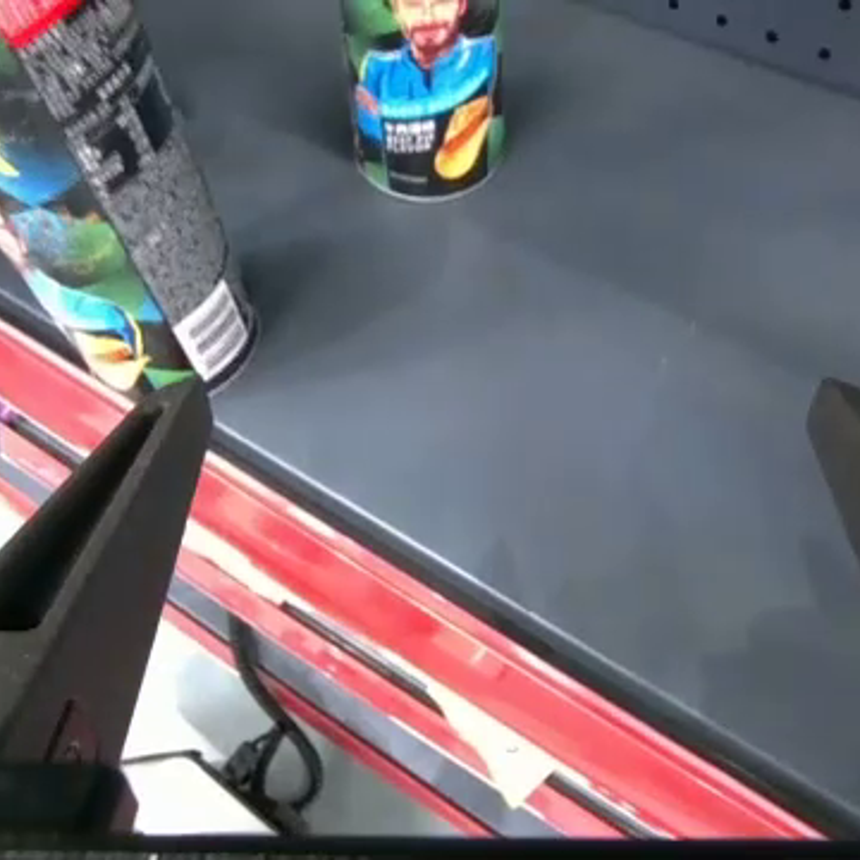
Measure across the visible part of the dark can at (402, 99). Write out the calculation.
True size ≈ 5.6 cm
Edge pixels: (351, 101), (499, 97)
Apparent size = √((499 - 351)² + (101 - 97)²) = 148 px
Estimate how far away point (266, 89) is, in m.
0.373
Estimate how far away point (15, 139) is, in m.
0.174
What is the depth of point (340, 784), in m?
1.038
